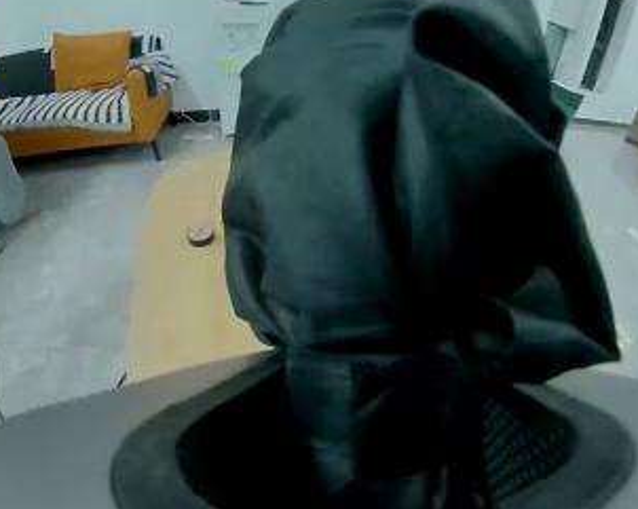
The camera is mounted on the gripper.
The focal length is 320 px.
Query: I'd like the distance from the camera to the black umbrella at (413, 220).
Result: Around 0.06 m
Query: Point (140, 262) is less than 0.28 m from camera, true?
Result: No
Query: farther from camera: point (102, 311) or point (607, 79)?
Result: Point (607, 79)
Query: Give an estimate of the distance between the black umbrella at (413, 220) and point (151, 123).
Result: Around 1.87 m
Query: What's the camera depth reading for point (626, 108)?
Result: Around 2.94 m
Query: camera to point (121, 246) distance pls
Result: Around 1.22 m
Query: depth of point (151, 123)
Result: Around 1.54 m
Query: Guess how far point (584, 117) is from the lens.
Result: Around 2.89 m
